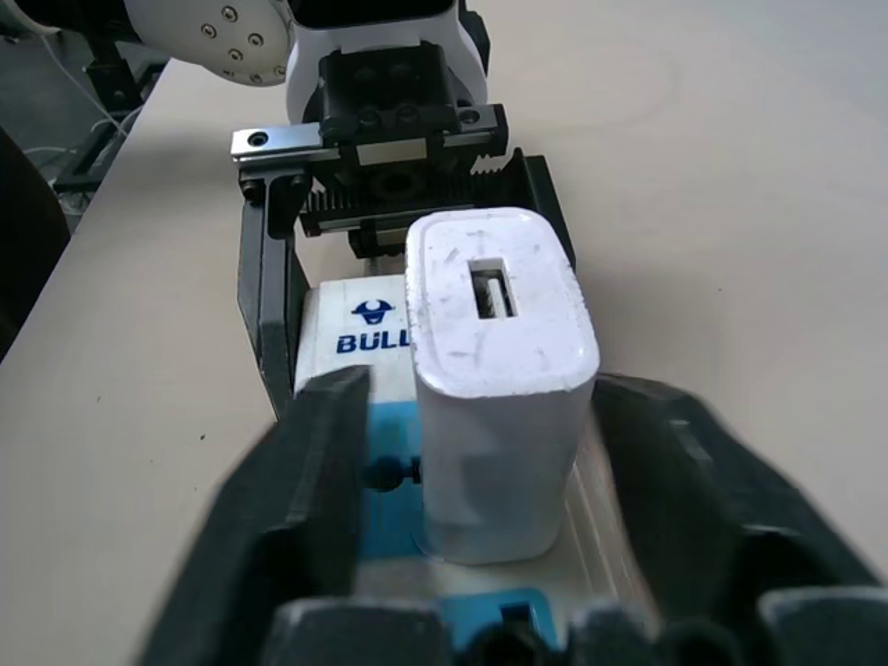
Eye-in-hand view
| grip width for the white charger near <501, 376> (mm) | 26 |
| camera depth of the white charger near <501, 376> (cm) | 8.1 |
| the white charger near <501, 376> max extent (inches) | 2.6 |
